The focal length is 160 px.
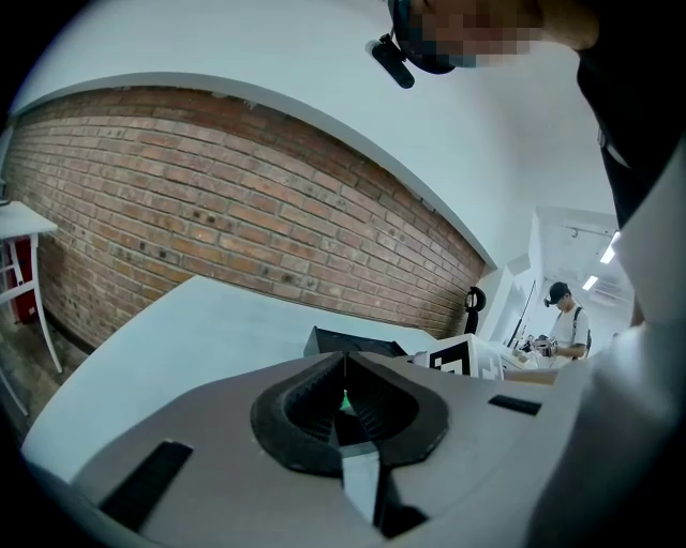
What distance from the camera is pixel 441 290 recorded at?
1002 millimetres

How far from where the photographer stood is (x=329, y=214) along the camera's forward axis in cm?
60.9

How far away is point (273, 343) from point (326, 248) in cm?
40.3

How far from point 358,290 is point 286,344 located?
439 millimetres

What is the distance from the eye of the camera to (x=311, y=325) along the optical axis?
1.649ft

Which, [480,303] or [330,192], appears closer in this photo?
[330,192]

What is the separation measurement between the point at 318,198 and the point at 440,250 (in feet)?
2.535

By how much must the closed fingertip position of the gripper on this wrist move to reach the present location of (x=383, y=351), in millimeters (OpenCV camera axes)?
(92, 144, 270)

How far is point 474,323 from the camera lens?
849 mm

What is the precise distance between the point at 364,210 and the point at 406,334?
626 mm

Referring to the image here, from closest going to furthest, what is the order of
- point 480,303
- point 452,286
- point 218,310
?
point 218,310, point 480,303, point 452,286

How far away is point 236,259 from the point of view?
51.7 centimetres

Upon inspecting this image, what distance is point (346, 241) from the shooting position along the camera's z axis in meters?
0.664

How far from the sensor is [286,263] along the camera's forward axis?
592mm

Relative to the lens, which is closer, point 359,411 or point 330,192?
point 359,411

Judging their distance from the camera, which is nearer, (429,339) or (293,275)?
(293,275)

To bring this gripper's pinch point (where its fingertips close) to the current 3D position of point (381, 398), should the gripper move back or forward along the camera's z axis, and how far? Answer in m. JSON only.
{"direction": "back", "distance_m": 0.040}

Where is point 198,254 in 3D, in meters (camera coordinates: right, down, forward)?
(-0.512, -0.069, 0.458)

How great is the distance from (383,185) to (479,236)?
28.55 inches

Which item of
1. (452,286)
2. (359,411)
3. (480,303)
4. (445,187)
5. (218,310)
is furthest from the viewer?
(452,286)

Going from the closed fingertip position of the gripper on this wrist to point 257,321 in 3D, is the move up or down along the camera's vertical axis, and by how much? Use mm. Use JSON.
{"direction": "down", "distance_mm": 77}

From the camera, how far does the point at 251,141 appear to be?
43.3 cm

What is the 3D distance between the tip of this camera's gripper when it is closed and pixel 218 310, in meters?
0.417

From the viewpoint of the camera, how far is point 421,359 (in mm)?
163

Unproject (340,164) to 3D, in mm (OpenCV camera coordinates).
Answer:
(-14, -436, 571)

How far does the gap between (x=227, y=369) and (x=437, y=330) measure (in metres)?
1.310

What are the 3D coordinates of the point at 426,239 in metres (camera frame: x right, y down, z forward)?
(0.458, -0.193, 0.834)
